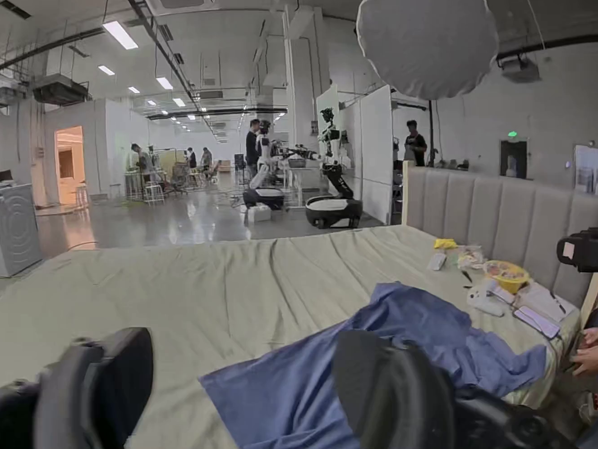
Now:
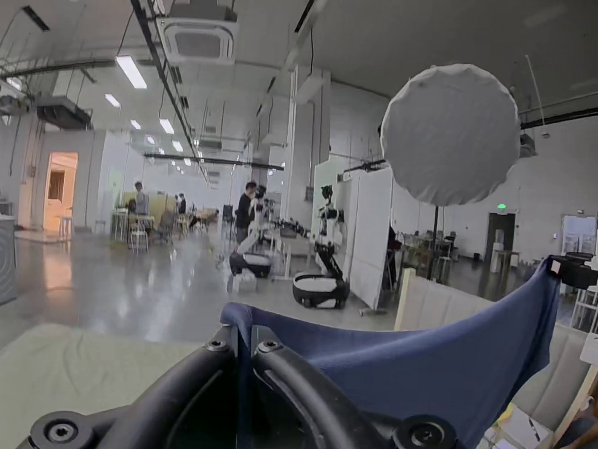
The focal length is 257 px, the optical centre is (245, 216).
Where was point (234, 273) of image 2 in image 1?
[248, 207]
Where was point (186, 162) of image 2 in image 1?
[191, 117]
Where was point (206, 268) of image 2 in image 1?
[223, 209]
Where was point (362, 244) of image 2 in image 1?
[370, 165]
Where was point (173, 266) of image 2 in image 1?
[192, 215]
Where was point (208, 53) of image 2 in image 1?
[192, 3]
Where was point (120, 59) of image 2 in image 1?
[107, 25]
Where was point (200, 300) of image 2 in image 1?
[218, 235]
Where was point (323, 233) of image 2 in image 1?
[329, 154]
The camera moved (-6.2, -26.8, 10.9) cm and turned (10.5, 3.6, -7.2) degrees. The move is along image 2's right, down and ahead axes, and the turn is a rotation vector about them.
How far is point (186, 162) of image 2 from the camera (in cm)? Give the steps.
In image 1: (191, 117)
Lens distortion: too large to triangulate
Depth by eye ~ 742.2 cm
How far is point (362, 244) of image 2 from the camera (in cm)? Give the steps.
In image 1: (370, 165)
Lens distortion: too large to triangulate
Depth by eye ~ 333.8 cm
